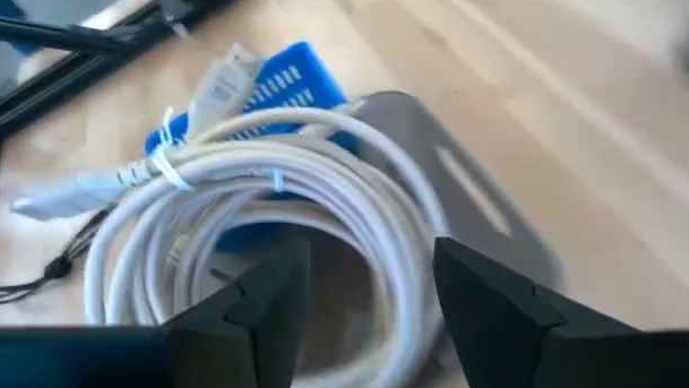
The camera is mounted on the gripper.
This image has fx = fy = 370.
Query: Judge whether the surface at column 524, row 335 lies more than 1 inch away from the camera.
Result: Yes.
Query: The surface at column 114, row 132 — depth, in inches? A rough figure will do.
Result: 16 inches.
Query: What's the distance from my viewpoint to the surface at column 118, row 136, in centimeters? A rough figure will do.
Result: Somewhere near 41 centimeters.
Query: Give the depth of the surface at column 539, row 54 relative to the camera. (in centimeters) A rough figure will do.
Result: About 28 centimeters from the camera.
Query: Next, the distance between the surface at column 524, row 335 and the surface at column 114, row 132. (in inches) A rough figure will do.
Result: Around 18 inches.
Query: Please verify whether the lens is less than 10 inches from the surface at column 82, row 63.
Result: No.
